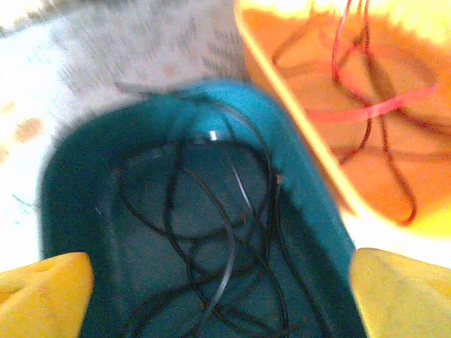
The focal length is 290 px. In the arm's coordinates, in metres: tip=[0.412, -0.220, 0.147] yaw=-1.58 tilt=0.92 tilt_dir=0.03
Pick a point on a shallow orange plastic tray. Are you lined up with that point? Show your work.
Shallow orange plastic tray: pixel (410, 10)
Going straight down, the gripper lands at: (228, 285)
Error right in the picture ≈ 0.165 m
Error up in the picture ≈ 0.216 m
Picture right, in the arm's axes = (cos(yaw), sin(yaw)) = (cos(-1.58), sin(-1.58)) = (-0.009, -1.000)
Picture up, in the arm's axes = (-sin(yaw), cos(yaw)) = (1.000, -0.009)
Move = error right * picture right + error up * picture up = 0.165 * (-0.009, -1.000) + 0.216 * (1.000, -0.009) = (0.215, -0.167) m
Goal = tip + move = (0.412, -0.220) + (0.215, -0.167) = (0.627, -0.387) m
Length of the move = sqrt(0.215^2 + (-0.167)^2) = 0.272 m
Lined up (within 0.02 m)? 0.272 >= 0.02, so no
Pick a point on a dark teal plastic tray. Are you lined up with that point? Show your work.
Dark teal plastic tray: pixel (86, 220)
Going straight down, the gripper lands at: (228, 285)
Error right in the picture ≈ -0.101 m
Error up in the picture ≈ 0.044 m
Picture right, in the arm's axes = (cos(yaw), sin(yaw)) = (cos(-1.58), sin(-1.58)) = (-0.009, -1.000)
Picture up, in the arm's axes = (-sin(yaw), cos(yaw)) = (1.000, -0.009)
Move = error right * picture right + error up * picture up = -0.101 * (-0.009, -1.000) + 0.044 * (1.000, -0.009) = (0.045, 0.101) m
Goal = tip + move = (0.412, -0.220) + (0.045, 0.101) = (0.457, -0.119) m
Length of the move = sqrt(0.045^2 + 0.101^2) = 0.111 m
Lined up (within 0.02 m)? 0.111 >= 0.02, so no
